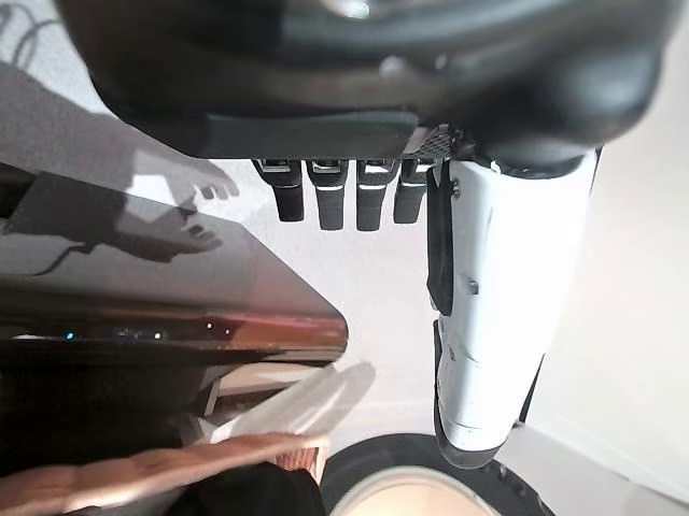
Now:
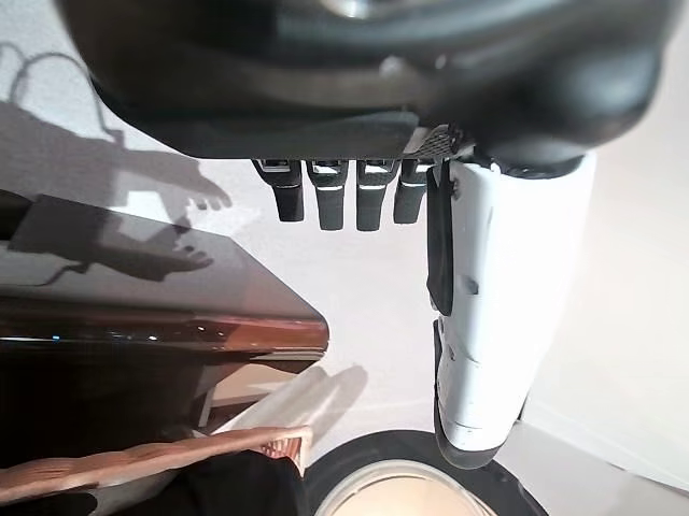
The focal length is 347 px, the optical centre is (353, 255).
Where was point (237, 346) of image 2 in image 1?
[251, 346]
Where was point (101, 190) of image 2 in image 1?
[112, 170]
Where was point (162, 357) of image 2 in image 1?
[173, 357]
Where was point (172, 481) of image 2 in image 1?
[181, 497]
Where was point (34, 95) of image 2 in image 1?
[45, 64]
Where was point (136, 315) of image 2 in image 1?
[147, 310]
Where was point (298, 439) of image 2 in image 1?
[315, 448]
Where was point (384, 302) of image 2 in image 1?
[397, 298]
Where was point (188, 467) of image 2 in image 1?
[200, 482]
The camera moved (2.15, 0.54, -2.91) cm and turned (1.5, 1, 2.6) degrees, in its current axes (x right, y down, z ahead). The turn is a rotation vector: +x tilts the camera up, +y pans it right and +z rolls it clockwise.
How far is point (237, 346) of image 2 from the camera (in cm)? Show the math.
In image 1: (251, 346)
Lens distortion: small
With the camera's turn undone = (251, 346) rotated by (-1.5, -1, -2.6) degrees = (248, 361)
Parallax in y = 361 - 346 = 15 px
Pixels from centre = 361 - 255 = 106 px
Depth = (focal length * move down - pixels from centre * move ahead) / parallax = (347 * 0.54 - 106 * (-2.91)) / 15 = (187.38 - (-308.46)) / 15 = 495.84 / 15 = 33.1 cm
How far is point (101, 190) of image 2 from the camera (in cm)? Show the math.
In image 1: (112, 170)
Lens distortion: small
With the camera's turn undone = (112, 170) rotated by (-1.5, -1, -2.6) degrees = (101, 190)
Parallax in x = 101 - 101 = 0 px, too small to triangulate
Estimated depth ≈ 51.7 cm
